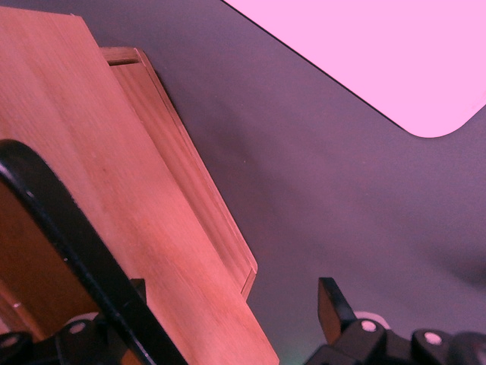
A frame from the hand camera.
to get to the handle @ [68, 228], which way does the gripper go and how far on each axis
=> left by 4.7 centimeters, up by 4.6 centimeters, back by 5.6 centimeters
